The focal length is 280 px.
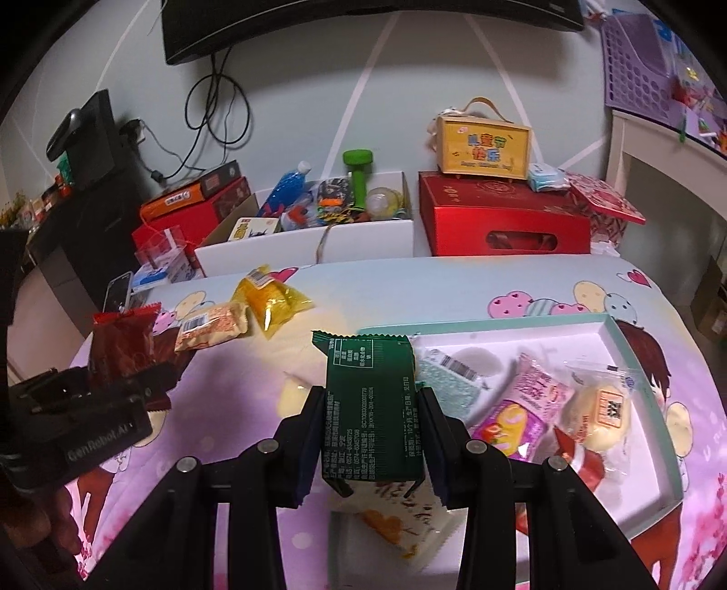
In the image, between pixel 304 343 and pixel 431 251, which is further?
pixel 431 251

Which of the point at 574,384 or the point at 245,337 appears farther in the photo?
the point at 245,337

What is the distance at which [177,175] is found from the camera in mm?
625

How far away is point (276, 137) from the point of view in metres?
0.577

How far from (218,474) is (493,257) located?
42.0cm

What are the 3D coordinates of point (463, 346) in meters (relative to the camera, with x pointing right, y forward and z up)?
(0.096, 0.271, -0.026)

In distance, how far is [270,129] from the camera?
55.9 centimetres

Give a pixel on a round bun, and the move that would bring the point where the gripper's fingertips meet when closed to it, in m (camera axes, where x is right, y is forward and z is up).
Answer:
[600,409], offset (0.172, 0.018, -0.030)

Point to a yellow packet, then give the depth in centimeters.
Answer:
(268, 300), 31.1 centimeters

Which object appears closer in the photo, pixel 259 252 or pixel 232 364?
pixel 232 364

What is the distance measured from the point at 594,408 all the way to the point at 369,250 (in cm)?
37.8

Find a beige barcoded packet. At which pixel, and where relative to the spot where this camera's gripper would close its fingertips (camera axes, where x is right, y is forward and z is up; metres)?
[211,327], offset (-0.187, 0.167, 0.028)

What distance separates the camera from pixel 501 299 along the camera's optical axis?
317mm

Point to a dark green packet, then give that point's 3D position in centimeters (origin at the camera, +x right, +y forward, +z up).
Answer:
[370, 409], at (0.1, 11.1, -3.6)

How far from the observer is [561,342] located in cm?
25.1

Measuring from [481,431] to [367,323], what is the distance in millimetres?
177

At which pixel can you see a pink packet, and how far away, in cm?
(523, 409), 17.4 cm

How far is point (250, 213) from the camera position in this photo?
0.660m

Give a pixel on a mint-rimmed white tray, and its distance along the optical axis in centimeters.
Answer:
[500,323], 25.9 centimeters

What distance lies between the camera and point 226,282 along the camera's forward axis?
1.353 feet

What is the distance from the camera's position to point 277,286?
32.1cm

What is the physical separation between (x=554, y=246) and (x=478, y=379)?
38.4 centimetres

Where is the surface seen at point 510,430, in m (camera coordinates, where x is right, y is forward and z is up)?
(0.100, 0.167, -0.078)
